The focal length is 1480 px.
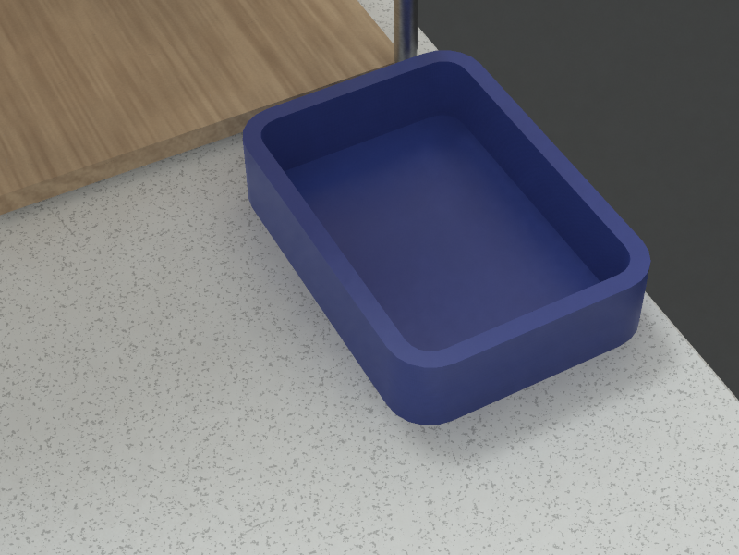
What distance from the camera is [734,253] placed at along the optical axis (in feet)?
4.77

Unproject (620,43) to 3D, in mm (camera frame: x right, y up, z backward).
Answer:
(283, 263, -1674)

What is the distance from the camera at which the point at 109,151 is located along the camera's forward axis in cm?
58.5

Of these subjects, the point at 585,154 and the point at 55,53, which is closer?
the point at 55,53

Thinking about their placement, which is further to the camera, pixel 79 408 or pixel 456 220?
pixel 456 220

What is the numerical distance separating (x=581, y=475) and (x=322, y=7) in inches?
10.01

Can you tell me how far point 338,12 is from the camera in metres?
0.64

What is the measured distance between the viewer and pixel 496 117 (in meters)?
0.58

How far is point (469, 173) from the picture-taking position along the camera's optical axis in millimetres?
589

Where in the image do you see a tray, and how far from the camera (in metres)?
(443, 234), 0.566 metres

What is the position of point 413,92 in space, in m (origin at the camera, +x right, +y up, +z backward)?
(0.018, 0.074, -0.596)

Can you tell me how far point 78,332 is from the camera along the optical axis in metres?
0.54

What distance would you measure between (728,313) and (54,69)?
36.32 inches

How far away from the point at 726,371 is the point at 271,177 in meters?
0.90

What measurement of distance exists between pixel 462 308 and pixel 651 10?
125.0cm

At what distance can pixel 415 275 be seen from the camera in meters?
0.55

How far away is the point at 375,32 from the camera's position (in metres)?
0.63

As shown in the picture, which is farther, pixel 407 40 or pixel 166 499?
pixel 407 40
